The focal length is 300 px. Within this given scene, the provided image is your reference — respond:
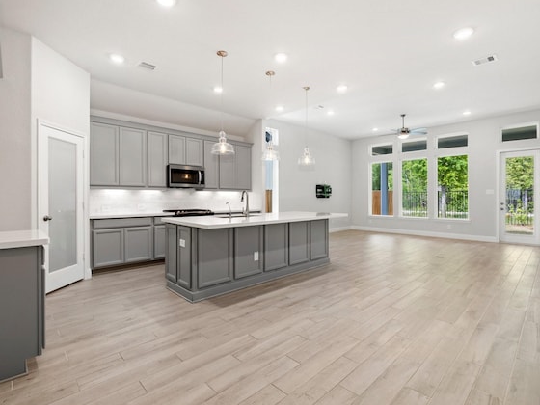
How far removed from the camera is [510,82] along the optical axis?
5.06m

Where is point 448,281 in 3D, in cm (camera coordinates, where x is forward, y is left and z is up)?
(409, -252, -110)

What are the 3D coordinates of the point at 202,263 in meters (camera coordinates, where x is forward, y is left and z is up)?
(3.43, 0.77, -0.71)

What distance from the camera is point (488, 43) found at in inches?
145

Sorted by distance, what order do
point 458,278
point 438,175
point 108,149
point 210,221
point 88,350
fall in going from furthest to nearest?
1. point 438,175
2. point 108,149
3. point 458,278
4. point 210,221
5. point 88,350

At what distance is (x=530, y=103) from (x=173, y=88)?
24.5 ft

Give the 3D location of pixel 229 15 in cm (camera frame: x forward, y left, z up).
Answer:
(314, 43, 198)

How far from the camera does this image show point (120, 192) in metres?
5.58

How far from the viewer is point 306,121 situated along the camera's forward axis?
807 cm

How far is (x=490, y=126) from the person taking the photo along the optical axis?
747 centimetres

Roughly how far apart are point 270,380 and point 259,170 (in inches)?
220

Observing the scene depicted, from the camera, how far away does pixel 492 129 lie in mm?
7442

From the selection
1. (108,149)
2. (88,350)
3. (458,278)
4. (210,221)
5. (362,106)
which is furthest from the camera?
(362,106)

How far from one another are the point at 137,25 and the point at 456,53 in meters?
4.06

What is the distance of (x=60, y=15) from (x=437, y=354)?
4.75m

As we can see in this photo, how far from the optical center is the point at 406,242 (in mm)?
7453

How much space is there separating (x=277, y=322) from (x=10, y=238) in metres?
2.19

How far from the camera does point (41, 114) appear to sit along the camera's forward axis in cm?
365

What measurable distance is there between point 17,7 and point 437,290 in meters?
5.59

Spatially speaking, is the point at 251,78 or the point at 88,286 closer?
the point at 88,286

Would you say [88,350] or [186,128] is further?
[186,128]

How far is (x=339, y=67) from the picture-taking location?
14.4 feet

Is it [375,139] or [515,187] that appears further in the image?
[375,139]
